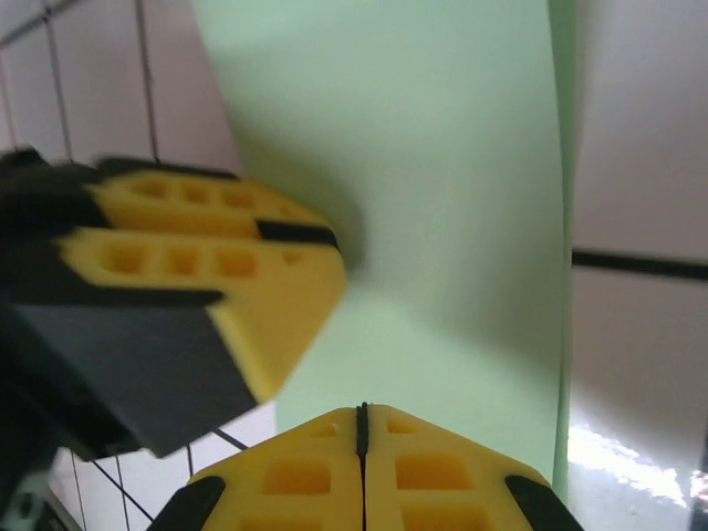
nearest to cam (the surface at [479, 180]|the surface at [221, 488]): The surface at [221, 488]
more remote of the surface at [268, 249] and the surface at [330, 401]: The surface at [330, 401]
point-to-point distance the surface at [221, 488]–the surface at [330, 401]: 90 mm
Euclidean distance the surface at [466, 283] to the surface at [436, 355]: 23 mm
